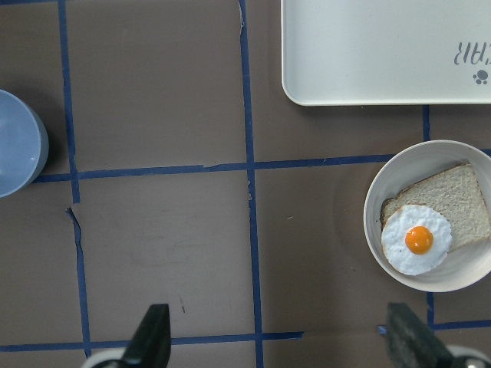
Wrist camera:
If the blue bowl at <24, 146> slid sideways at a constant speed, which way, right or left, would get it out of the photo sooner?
Left
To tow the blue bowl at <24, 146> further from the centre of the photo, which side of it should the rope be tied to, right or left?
Left
